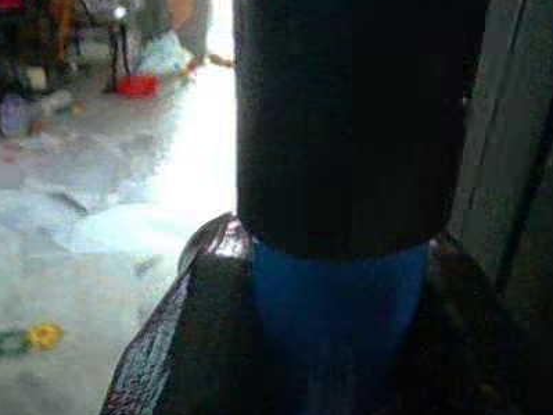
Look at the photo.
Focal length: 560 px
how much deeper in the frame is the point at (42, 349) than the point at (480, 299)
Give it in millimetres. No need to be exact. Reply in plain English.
Roughly 1201mm farther from the camera.
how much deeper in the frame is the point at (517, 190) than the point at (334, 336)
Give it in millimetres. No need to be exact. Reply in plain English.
Roughly 552mm farther from the camera.
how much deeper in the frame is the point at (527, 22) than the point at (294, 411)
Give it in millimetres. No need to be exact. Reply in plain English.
Roughly 462mm farther from the camera.
